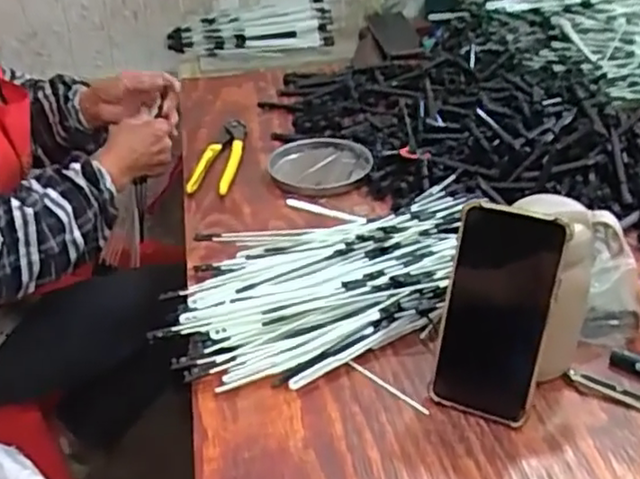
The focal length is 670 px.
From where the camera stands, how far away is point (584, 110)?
825 millimetres

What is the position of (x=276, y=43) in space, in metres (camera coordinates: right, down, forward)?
(-0.084, -0.381, 1.309)

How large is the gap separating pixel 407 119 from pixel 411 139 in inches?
1.91

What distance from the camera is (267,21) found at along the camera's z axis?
130.5cm

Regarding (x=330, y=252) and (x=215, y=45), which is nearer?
(x=330, y=252)

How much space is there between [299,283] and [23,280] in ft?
1.140

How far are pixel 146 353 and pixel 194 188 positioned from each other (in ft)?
0.732

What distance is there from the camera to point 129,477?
1.201m

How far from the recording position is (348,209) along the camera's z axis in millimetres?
803

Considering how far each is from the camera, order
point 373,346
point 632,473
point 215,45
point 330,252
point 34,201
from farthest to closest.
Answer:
1. point 215,45
2. point 34,201
3. point 330,252
4. point 373,346
5. point 632,473

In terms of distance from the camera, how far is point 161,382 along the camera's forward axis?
2.952ft

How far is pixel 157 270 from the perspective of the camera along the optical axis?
955 mm

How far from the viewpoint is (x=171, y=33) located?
1.262m

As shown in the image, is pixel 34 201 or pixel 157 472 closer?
pixel 34 201

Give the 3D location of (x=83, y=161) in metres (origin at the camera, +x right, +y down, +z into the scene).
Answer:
(-0.274, -0.091, 0.774)

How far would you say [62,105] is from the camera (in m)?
0.939

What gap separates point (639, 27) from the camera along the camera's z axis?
3.765ft

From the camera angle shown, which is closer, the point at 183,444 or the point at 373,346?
the point at 373,346

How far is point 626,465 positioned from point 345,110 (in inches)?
25.75

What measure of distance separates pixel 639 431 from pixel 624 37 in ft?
2.663

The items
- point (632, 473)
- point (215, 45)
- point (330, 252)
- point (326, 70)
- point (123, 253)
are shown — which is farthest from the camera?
point (215, 45)

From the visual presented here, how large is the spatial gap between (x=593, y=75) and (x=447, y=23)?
17.56 inches

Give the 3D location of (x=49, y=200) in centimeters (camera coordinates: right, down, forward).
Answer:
(-30.8, -4.4, 76.0)
